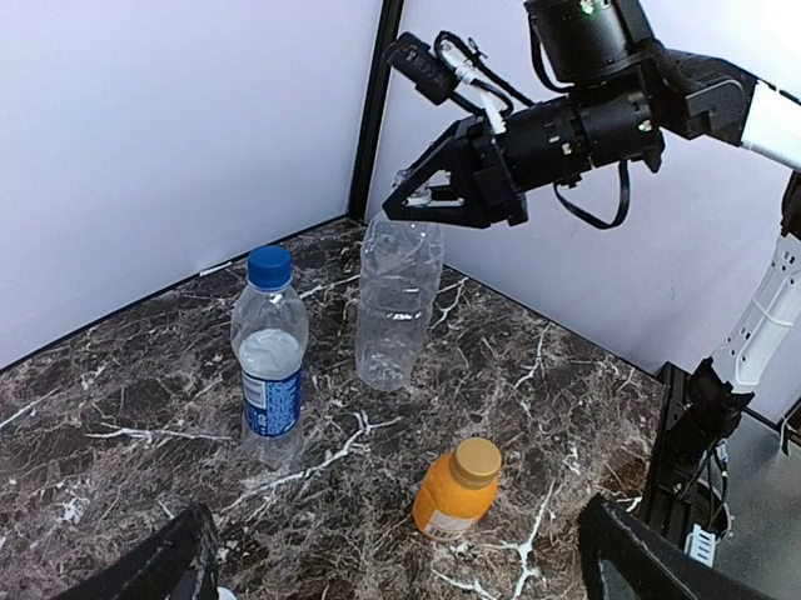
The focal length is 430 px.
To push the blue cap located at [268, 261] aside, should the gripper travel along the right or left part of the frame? left
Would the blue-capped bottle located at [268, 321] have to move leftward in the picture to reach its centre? no
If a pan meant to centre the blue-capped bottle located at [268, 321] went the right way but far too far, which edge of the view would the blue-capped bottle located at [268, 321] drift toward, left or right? right
